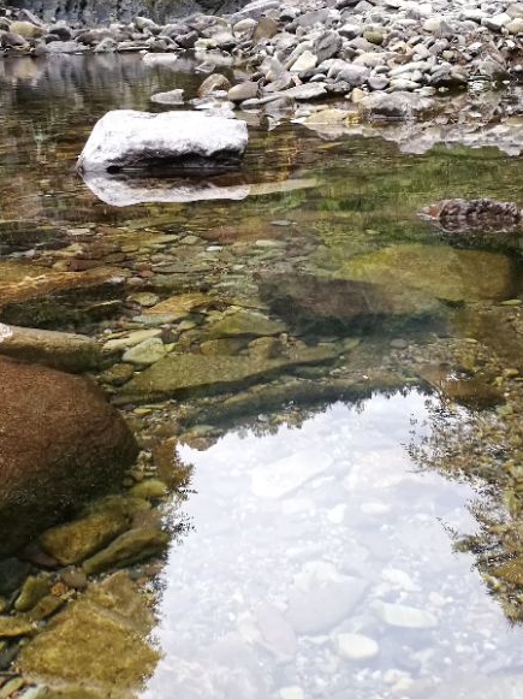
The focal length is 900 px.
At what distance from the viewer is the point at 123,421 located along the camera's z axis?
1698 millimetres

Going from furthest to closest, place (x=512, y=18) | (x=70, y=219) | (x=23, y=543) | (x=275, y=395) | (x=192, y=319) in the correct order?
(x=512, y=18) > (x=70, y=219) > (x=192, y=319) > (x=275, y=395) > (x=23, y=543)

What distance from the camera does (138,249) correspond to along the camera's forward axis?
117 inches

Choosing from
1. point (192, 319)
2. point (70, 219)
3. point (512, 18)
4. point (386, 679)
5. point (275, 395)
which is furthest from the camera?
point (512, 18)

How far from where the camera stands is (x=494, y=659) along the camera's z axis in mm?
1161

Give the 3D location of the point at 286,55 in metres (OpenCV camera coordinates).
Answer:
(0.22, -2.58, 7.73)

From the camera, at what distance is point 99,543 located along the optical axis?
4.78 ft

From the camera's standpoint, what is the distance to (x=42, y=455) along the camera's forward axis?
152 centimetres

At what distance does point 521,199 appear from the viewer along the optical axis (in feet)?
11.1

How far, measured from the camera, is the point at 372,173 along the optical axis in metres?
4.00

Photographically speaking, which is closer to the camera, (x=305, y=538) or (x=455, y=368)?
(x=305, y=538)

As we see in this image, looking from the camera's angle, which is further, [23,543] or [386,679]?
[23,543]

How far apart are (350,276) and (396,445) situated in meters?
0.99

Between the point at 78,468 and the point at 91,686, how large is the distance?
0.46 meters

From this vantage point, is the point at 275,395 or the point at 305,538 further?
the point at 275,395

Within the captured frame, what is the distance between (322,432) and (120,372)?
0.55 metres

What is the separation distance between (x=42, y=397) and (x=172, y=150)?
9.04 ft

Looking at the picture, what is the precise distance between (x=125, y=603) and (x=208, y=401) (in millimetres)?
650

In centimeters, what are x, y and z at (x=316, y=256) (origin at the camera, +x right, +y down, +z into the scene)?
(17, -29, 281)

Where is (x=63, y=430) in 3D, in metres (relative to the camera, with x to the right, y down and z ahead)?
(-0.35, 0.14, 1.59)

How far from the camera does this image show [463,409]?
181 centimetres

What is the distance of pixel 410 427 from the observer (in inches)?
68.9

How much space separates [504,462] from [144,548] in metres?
0.65
